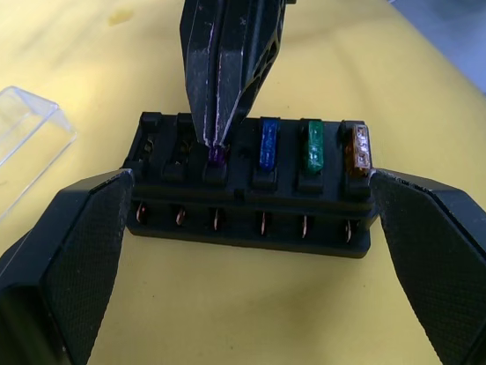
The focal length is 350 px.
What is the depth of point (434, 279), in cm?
7.2
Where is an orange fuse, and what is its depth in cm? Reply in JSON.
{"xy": [356, 146], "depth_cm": 12.4}
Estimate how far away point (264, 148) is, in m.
0.127
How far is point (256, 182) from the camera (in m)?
0.122
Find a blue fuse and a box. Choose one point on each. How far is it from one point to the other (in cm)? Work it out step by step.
Blue fuse: at (268, 143), depth ≈ 12.8 cm
Box: at (253, 205), depth ≈ 12.6 cm
Difference across the image ≈ 2.4 cm
Depth difference = 12.8 - 12.6 = 0.2 cm
Distance = sqrt(difference across the image^2 + depth difference^2) = sqrt(2.4^2 + 0.2^2) = 2.4 cm
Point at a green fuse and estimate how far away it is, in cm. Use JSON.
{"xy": [313, 145], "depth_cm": 12.5}
